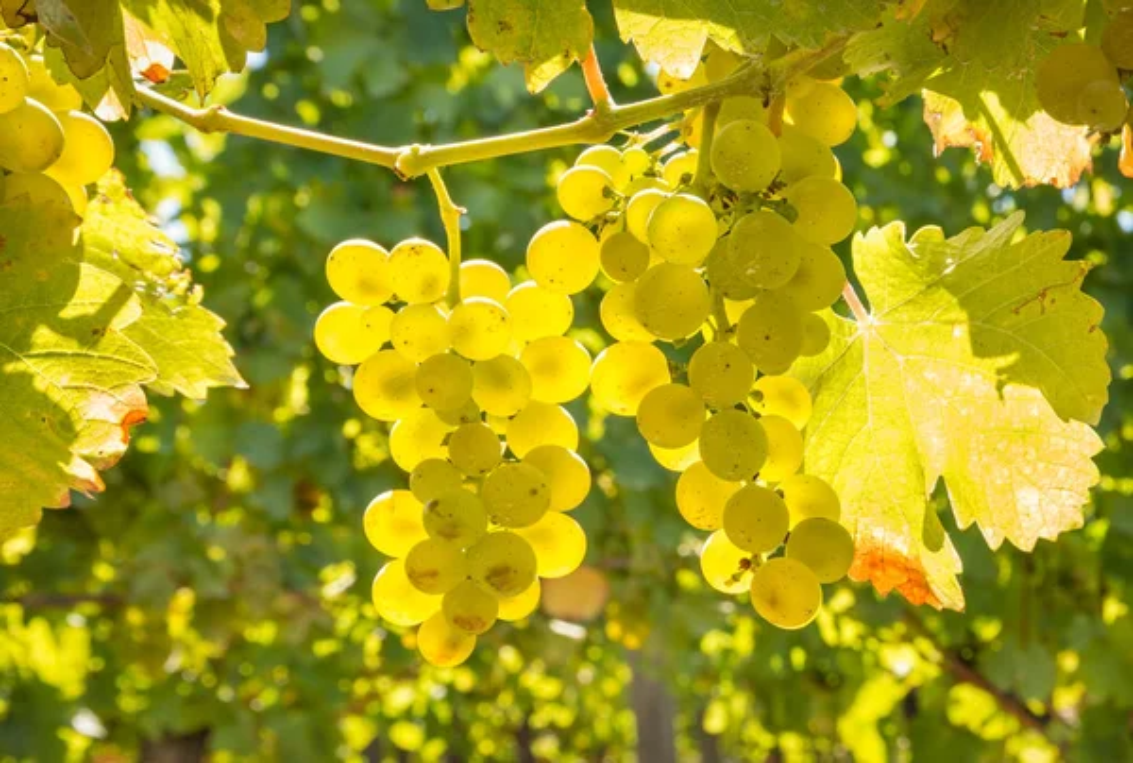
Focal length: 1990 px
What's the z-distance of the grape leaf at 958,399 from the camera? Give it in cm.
Approx. 52.6 centimeters
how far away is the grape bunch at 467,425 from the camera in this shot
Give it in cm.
Approx. 48.1 centimeters
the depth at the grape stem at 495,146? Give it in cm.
Approx. 46.7 centimeters
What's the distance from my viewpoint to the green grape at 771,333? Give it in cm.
Approx. 46.1 centimeters
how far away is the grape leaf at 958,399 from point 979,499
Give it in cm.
Approx. 2.7 centimeters
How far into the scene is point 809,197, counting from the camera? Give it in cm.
Approx. 47.2 centimeters
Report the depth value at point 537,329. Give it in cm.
Approx. 49.8 centimeters
